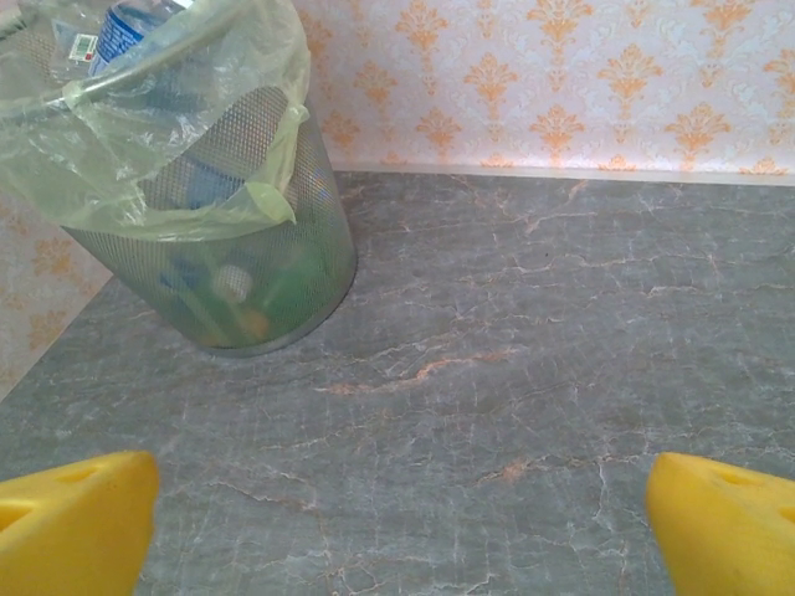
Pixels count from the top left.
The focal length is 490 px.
Camera frame vertical offset sign from the gripper axis for the bag seen at (x=186, y=137) ... Up
L/R offset from the gripper to the bag seen at (x=186, y=137) ... 12.6 cm left
axial distance tip to the bag seen at (x=186, y=137) ... 22.4 cm
